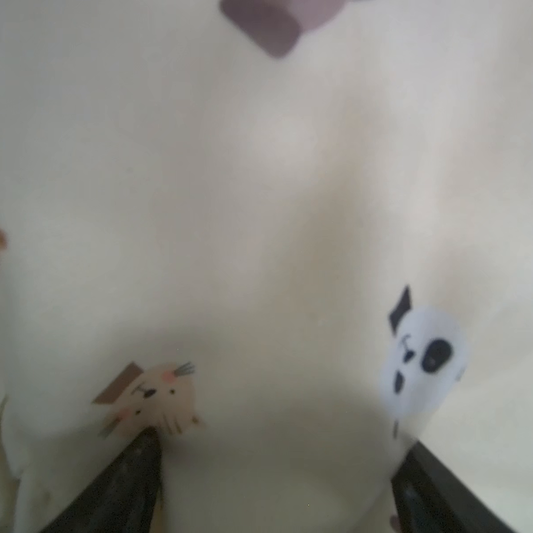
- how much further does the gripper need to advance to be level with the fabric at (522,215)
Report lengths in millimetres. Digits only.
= 12
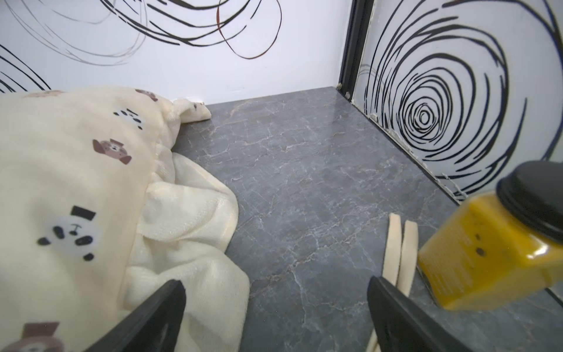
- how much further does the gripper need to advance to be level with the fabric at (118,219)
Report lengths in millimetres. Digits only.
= 54
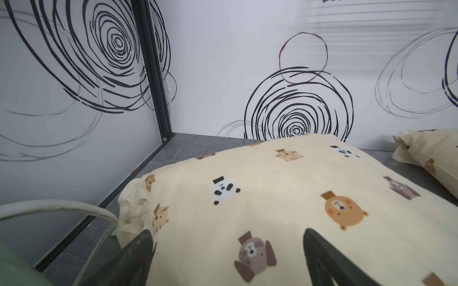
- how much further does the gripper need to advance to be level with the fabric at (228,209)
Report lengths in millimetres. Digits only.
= 38
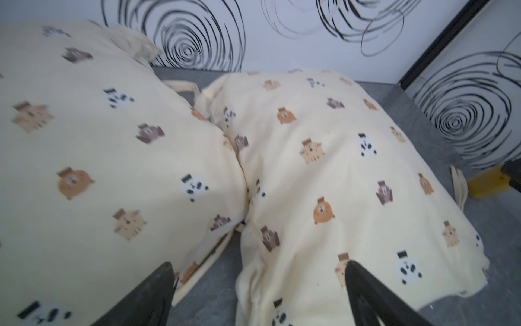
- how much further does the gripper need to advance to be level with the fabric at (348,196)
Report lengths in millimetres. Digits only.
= 111
